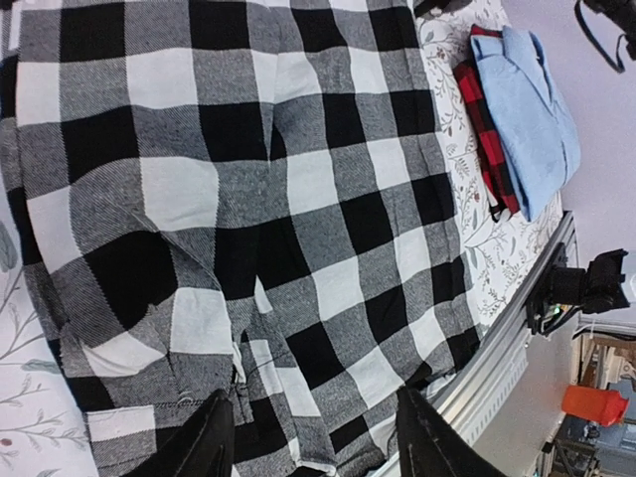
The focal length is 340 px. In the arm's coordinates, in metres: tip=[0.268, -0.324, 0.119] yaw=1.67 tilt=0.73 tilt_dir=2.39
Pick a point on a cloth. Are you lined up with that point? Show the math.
Cloth: at (533, 119)
Going straight down, the gripper lands at: (221, 334)
Error right in the picture ≈ 0.341 m
Error up in the picture ≈ 0.187 m
Picture right, in the arm's axes = (cos(yaw), sin(yaw)) = (cos(1.67), sin(1.67)) = (-0.099, 0.995)
Picture up, in the arm's axes = (-sin(yaw), cos(yaw)) = (-0.995, -0.099)
Move = error right · picture right + error up · picture up = 0.341 · (-0.099, 0.995) + 0.187 · (-0.995, -0.099) = (-0.220, 0.321) m
Goal = tip + move = (0.268, -0.324) + (-0.220, 0.321) = (0.048, -0.003) m
Length of the move = √((-0.220)² + 0.321²) = 0.389 m
Lined up (within 0.02 m)? 0.389 ≥ 0.02, so no
